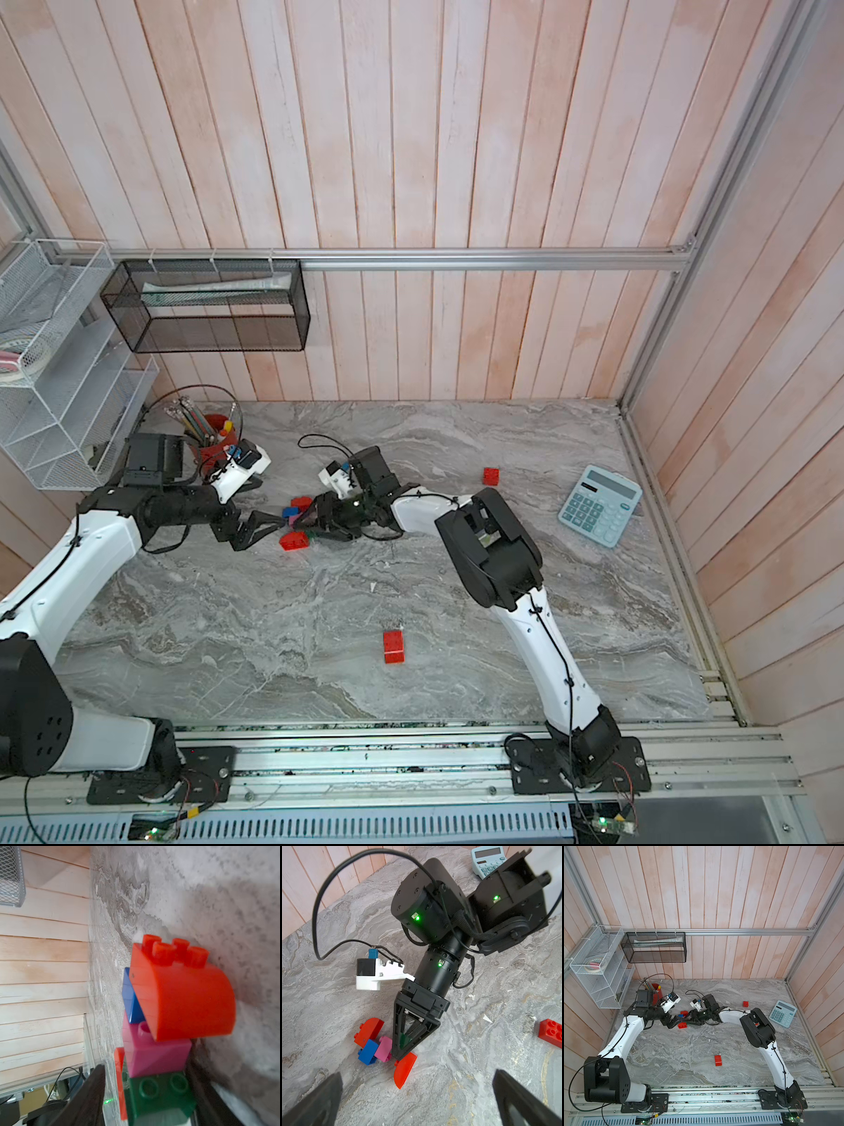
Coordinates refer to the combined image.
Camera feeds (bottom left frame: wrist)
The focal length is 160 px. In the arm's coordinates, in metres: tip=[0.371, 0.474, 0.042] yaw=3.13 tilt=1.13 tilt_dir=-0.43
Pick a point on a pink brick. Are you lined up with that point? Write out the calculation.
Pink brick: pixel (157, 1058)
Going straight down, the gripper lands at: (178, 1063)
Gap right in the picture ≈ 0.019 m, ignoring height (the point only appears left of the landing spot because of the viewpoint)
Gap up in the picture ≈ 0.019 m
Picture right, in the arm's axes = (cos(yaw), sin(yaw)) = (cos(3.13), sin(3.13)) = (-1.000, 0.012)
Picture up, in the arm's axes = (-sin(yaw), cos(yaw)) = (-0.012, -1.000)
Move = gap right × picture right + gap up × picture up = 0.019 × (-1.000, 0.012) + 0.019 × (-0.012, -1.000) = (-0.019, -0.019) m
Goal = tip + move = (0.371, 0.474) + (-0.019, -0.019) = (0.352, 0.455) m
Distance to move = √((-0.019)² + (-0.019)²) = 0.027 m
Lined up (within 0.02 m)? 0.027 ≥ 0.02, so no
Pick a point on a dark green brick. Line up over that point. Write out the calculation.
Dark green brick: pixel (159, 1095)
Going straight down, the gripper lands at: (178, 1063)
Gap right in the picture ≈ 0.022 m, ignoring height (the point only appears left of the landing spot because of the viewpoint)
Gap up in the picture ≈ 0.004 m
Picture right, in the arm's axes = (cos(yaw), sin(yaw)) = (cos(3.13), sin(3.13)) = (-1.000, 0.012)
Picture up, in the arm's axes = (-sin(yaw), cos(yaw)) = (-0.012, -1.000)
Move = gap right × picture right + gap up × picture up = 0.022 × (-1.000, 0.012) + 0.004 × (-0.012, -1.000) = (-0.022, -0.004) m
Goal = tip + move = (0.371, 0.474) + (-0.022, -0.004) = (0.349, 0.470) m
Distance to move = √((-0.022)² + (-0.004)²) = 0.022 m
Lined up to begin with (within 0.02 m)? 0.022 ≥ 0.02, so no
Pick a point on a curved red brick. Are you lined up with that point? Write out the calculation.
Curved red brick: pixel (184, 1001)
Going straight down, the gripper lands at: (178, 1063)
Gap right in the picture ≈ 0.034 m
Gap up in the picture ≈ 0.047 m
Picture right, in the arm's axes = (cos(yaw), sin(yaw)) = (cos(3.13), sin(3.13)) = (-1.000, 0.012)
Picture up, in the arm's axes = (-sin(yaw), cos(yaw)) = (-0.012, -1.000)
Move = gap right × picture right + gap up × picture up = 0.034 × (-1.000, 0.012) + 0.047 × (-0.012, -1.000) = (-0.035, -0.047) m
Goal = tip + move = (0.371, 0.474) + (-0.035, -0.047) = (0.336, 0.427) m
Distance to move = √((-0.035)² + (-0.047)²) = 0.059 m
Lined up (within 0.02 m)? 0.059 ≥ 0.02, so no
